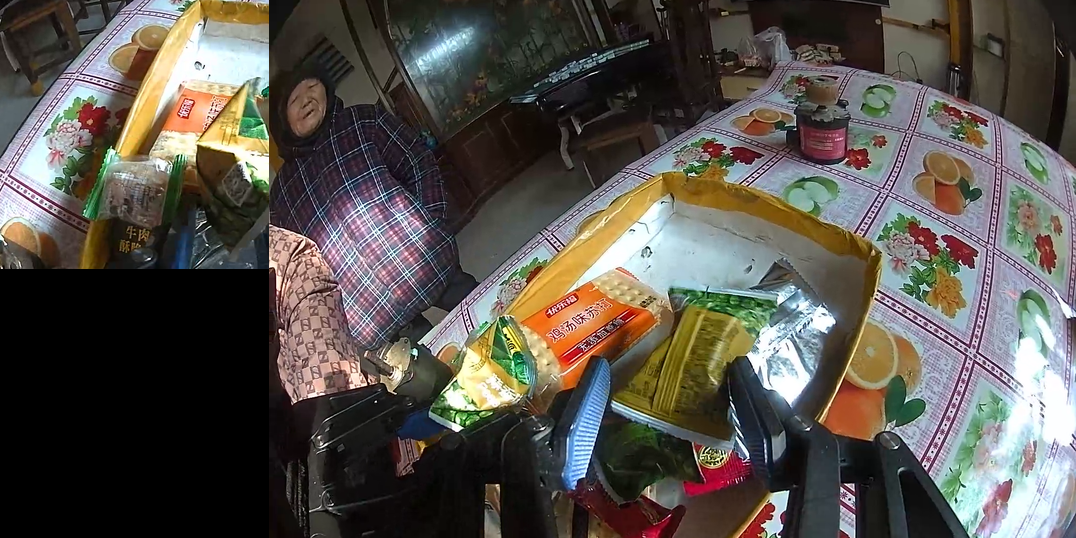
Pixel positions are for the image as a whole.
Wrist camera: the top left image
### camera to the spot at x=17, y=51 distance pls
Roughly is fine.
134 centimeters

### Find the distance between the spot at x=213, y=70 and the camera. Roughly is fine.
24 centimeters

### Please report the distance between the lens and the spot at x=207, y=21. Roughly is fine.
25 centimeters

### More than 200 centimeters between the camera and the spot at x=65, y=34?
no

